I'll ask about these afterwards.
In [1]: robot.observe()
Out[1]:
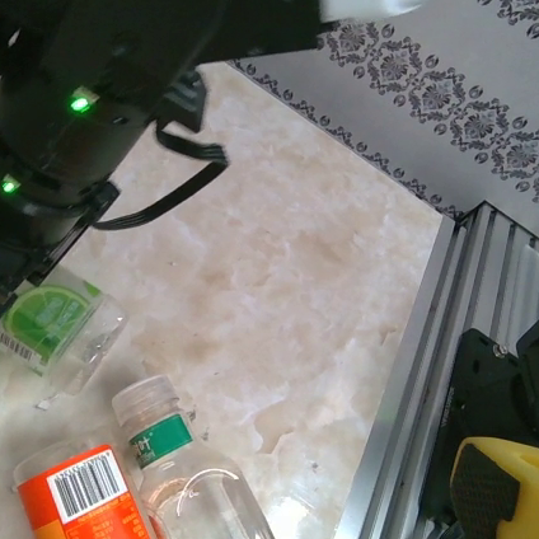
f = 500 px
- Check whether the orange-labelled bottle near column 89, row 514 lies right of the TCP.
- No
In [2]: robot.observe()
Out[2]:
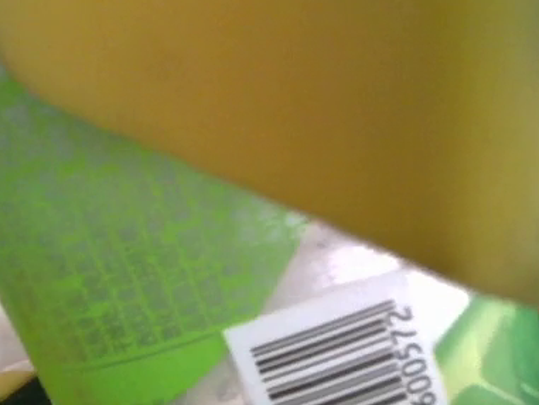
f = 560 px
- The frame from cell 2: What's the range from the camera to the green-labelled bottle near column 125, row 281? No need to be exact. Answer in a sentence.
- It's about 0.04 m away.
